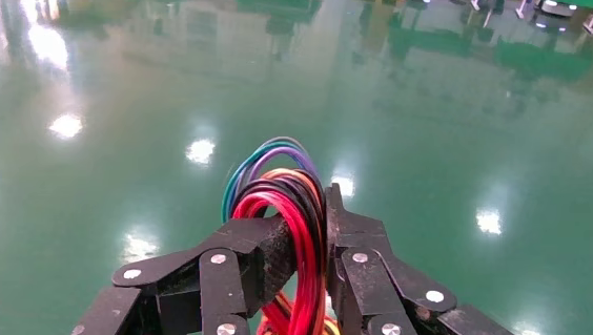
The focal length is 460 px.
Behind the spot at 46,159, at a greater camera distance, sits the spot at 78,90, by 0.58 m.
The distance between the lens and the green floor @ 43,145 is 2.11 m.
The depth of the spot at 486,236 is 2.01 m.
